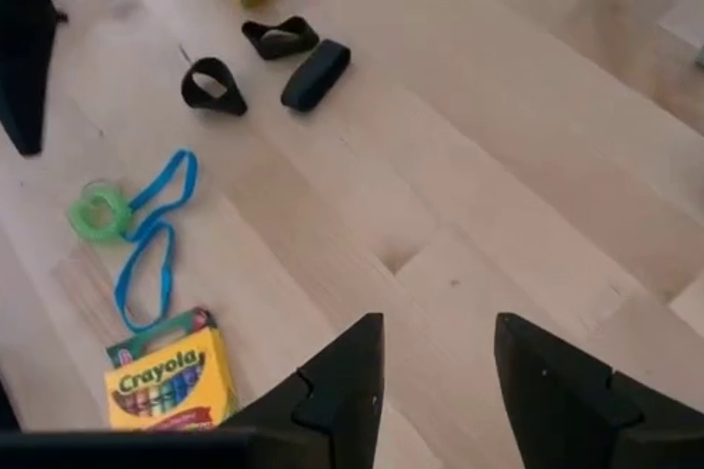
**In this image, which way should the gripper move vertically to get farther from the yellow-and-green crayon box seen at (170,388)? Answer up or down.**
up

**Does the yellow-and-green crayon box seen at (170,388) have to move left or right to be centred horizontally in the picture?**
right

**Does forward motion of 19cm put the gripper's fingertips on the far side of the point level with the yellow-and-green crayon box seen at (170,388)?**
Yes.

